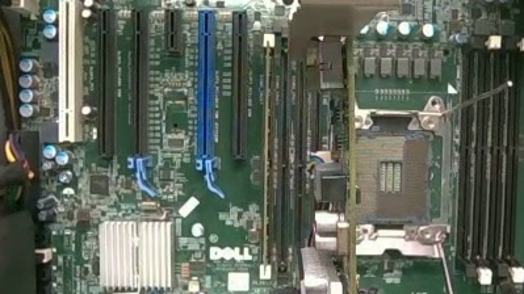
How wide does the hand have to open to take the finned silver heatsink located at 134,248?
44 millimetres

depth of the finned silver heatsink located at 134,248
318 millimetres

Can you estimate how far the motherboard located at 189,143 is from the finned silver heatsink located at 134,248?
73 millimetres

